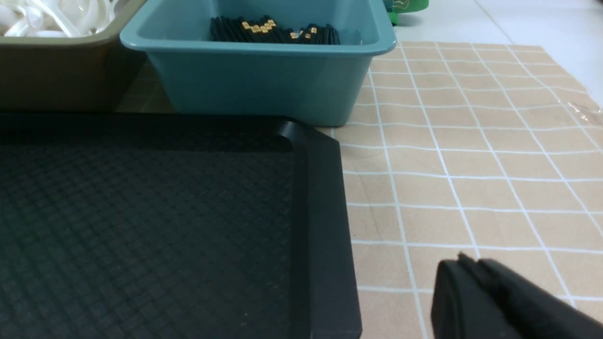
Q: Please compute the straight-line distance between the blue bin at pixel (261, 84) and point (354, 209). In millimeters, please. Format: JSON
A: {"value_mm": 137}
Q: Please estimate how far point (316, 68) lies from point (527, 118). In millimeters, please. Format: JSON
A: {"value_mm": 231}
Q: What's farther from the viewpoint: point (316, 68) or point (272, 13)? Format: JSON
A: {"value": "point (272, 13)"}
